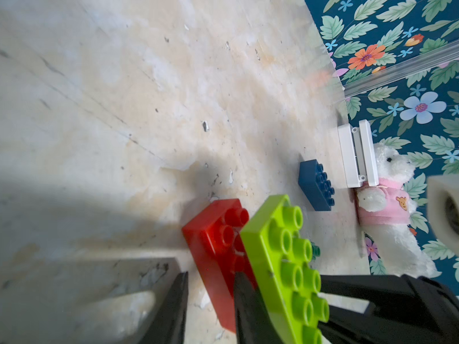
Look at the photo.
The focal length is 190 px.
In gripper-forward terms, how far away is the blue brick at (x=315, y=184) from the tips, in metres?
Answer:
0.120 m
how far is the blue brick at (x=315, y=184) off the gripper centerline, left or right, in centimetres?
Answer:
Right: 11.3 cm
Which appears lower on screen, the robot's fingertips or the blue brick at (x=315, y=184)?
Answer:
The robot's fingertips
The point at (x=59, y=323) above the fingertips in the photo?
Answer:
No
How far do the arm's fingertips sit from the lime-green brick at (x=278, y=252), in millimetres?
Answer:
41 mm
